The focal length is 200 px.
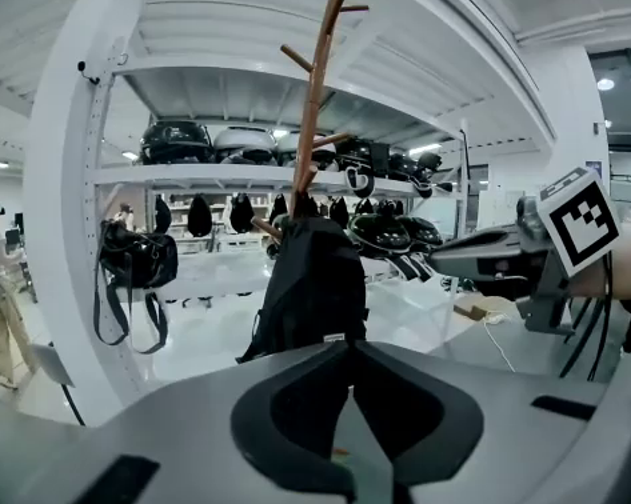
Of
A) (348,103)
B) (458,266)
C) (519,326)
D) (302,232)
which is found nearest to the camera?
(458,266)

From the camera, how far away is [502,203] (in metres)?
3.008

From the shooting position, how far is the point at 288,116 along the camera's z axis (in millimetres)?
1130

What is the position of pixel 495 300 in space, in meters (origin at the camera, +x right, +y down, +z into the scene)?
(2.322, 0.693, 1.995)

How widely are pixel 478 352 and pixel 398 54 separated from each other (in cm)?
289.8

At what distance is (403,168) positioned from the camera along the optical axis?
1058 millimetres

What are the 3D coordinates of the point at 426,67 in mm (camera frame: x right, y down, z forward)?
(1148, -2051, 1490)

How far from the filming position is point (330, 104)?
3.020 ft

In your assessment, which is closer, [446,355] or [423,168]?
[423,168]

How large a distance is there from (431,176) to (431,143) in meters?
0.500

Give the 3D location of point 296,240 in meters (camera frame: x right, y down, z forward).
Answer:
(-0.036, -0.021, 0.385)

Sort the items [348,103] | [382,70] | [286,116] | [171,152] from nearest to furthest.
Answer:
[171,152]
[348,103]
[286,116]
[382,70]

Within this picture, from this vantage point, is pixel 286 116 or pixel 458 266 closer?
pixel 458 266

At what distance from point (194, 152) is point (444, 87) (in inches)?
113.87

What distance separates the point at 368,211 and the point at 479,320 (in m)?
1.636

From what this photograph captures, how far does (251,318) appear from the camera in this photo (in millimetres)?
1307

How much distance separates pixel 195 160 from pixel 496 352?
2.303 metres

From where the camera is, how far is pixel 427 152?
0.931m

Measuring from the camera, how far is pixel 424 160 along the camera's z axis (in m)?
0.955

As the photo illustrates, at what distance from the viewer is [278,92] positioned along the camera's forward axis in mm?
858

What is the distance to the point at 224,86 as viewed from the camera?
75.3cm

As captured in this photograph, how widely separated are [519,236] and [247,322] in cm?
136.2

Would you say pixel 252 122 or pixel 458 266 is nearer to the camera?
pixel 458 266
